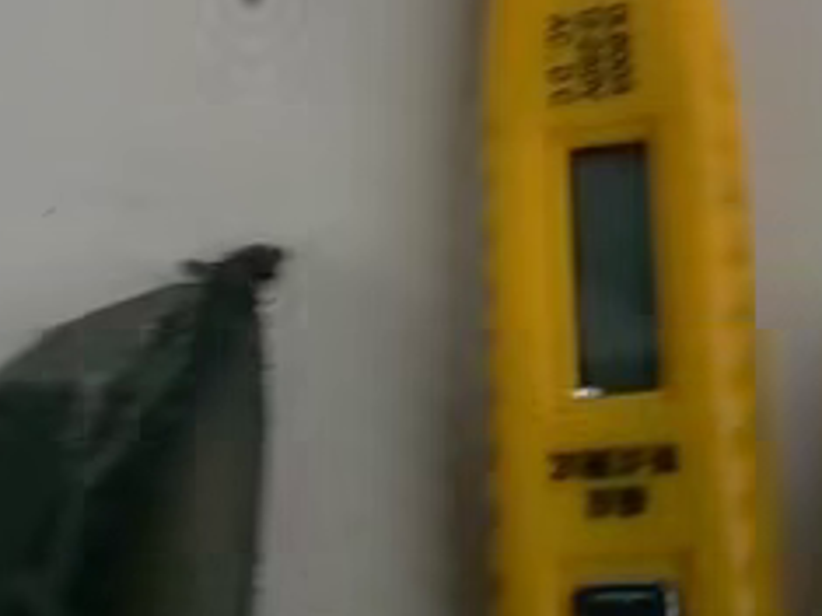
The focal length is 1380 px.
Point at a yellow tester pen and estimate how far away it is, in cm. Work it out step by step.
Pixel: (620, 309)
Edge pixels: (489, 231), (748, 224)
Size in the image = √((748 - 489)² + (231 - 224)²) = 259 px
Physical size ≈ 1.7 cm
Depth = focal length × physical size / size in the image = 1380 × 1.7 / 259 = 9.1 cm
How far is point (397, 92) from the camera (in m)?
0.096
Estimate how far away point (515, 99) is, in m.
0.091
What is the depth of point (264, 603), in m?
0.090
